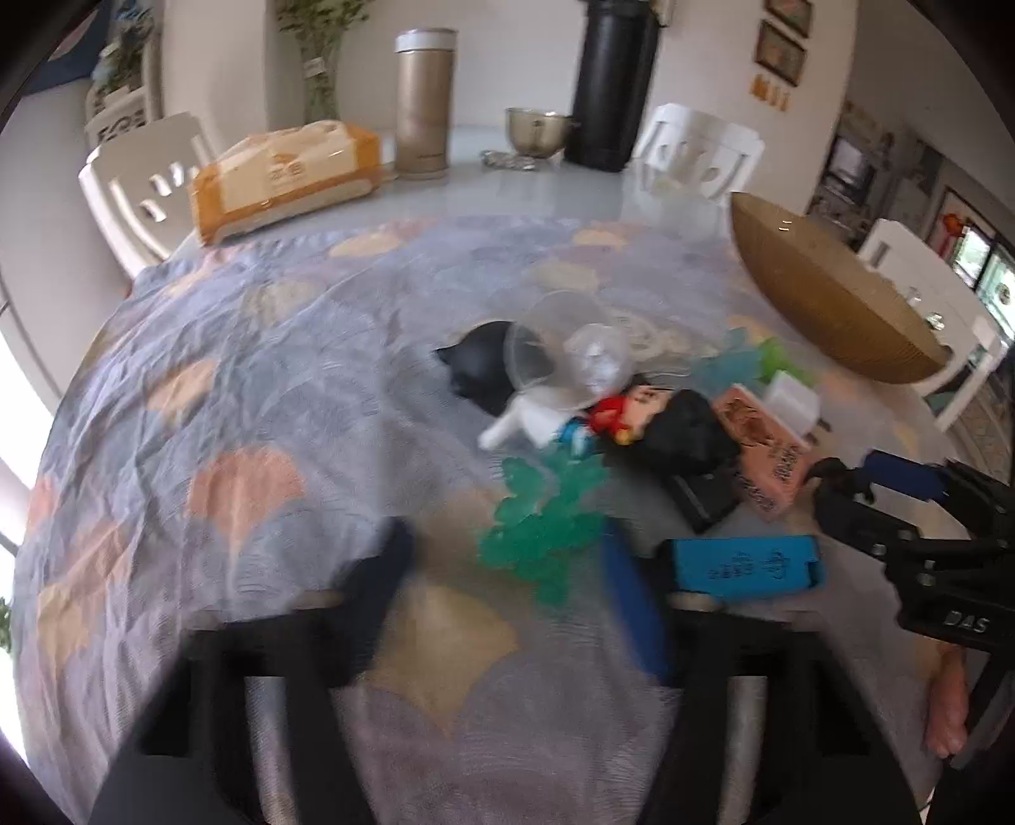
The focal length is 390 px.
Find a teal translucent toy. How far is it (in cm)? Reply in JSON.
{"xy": [537, 534], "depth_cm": 11.5}
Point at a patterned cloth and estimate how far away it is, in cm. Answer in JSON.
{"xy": [262, 405], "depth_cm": 15.1}
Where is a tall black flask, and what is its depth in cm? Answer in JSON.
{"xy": [604, 144], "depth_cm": 47.9}
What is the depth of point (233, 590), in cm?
10.0
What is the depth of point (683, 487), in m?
0.137
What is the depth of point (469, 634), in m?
0.106
